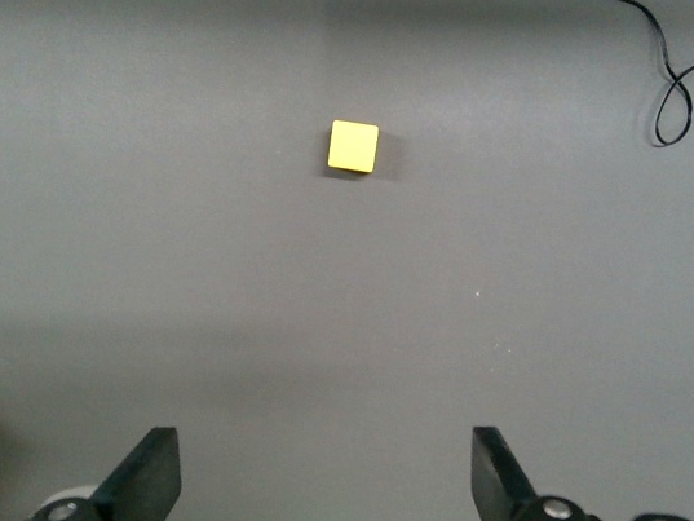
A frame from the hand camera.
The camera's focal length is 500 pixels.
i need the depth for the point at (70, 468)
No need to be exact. approx. 0.69 meters
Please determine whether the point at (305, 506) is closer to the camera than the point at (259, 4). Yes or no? no
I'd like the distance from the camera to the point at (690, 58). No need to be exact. approx. 0.57 meters
